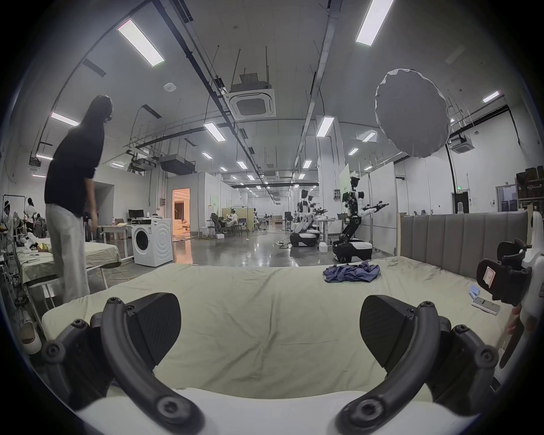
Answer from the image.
- the surface at column 256, row 125 z-depth: 22 ft
- the surface at column 302, row 205 z-depth: 14 ft
- more distant: the surface at column 365, row 229 or the surface at column 229, row 100: The surface at column 365, row 229
